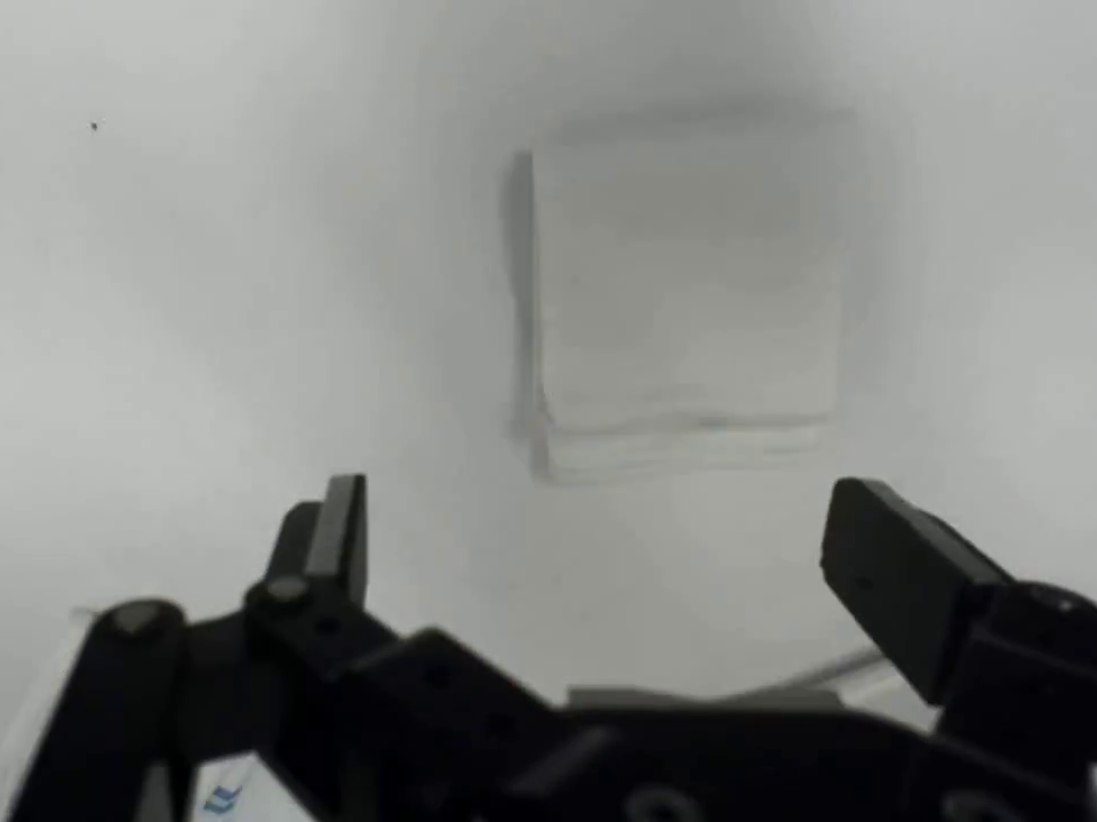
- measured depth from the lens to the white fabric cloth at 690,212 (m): 0.411
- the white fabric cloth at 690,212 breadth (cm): 15.2
